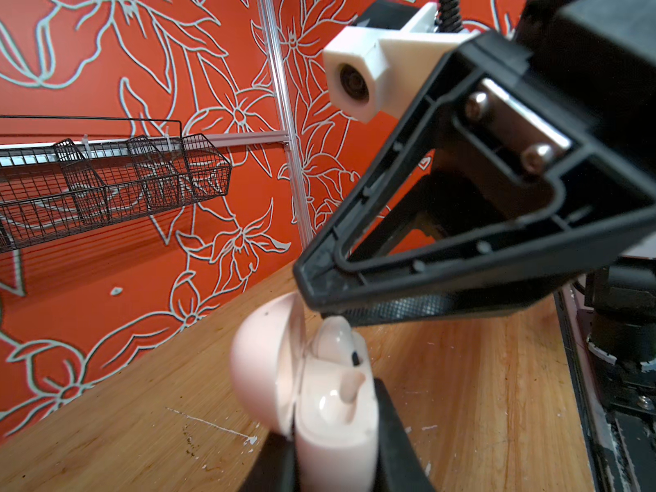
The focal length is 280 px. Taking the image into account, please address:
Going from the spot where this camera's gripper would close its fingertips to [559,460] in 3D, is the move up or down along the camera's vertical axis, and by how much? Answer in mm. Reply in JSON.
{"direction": "down", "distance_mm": 152}

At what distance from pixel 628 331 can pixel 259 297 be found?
0.68 metres

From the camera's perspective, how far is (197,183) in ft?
2.13

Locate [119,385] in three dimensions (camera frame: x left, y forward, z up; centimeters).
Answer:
(37.3, 50.4, -23.3)

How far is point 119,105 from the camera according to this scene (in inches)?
21.01

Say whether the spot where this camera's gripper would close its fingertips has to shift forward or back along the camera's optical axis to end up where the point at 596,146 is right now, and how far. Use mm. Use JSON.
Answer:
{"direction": "back", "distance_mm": 26}

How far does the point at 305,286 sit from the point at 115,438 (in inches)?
19.00

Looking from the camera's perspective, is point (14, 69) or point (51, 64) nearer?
point (14, 69)

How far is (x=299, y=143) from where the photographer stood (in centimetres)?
94.7

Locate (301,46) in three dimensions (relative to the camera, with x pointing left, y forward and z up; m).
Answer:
(0.082, 0.830, 0.571)

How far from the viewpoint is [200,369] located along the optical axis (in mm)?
505

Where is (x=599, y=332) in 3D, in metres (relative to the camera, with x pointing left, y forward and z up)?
(-0.369, 0.371, -0.110)

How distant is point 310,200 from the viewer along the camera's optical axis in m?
1.00

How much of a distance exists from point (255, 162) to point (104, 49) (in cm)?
40.3

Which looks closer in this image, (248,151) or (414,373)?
(414,373)

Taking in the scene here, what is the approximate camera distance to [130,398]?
468 millimetres

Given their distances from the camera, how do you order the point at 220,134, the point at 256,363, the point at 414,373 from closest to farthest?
the point at 256,363 → the point at 414,373 → the point at 220,134

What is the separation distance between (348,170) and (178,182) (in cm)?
48.7

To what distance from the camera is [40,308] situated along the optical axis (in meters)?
0.47

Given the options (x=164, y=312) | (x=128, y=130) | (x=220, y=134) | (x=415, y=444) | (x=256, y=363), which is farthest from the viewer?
(x=220, y=134)

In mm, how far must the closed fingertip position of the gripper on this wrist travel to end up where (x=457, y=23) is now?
153

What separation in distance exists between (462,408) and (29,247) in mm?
682

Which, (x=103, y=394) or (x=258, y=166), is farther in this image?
(x=258, y=166)

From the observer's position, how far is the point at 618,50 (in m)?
0.07

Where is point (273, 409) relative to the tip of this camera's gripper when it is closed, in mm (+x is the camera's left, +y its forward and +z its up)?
(15, -29, 11)

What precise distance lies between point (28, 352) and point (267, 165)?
660mm

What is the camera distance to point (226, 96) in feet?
2.44
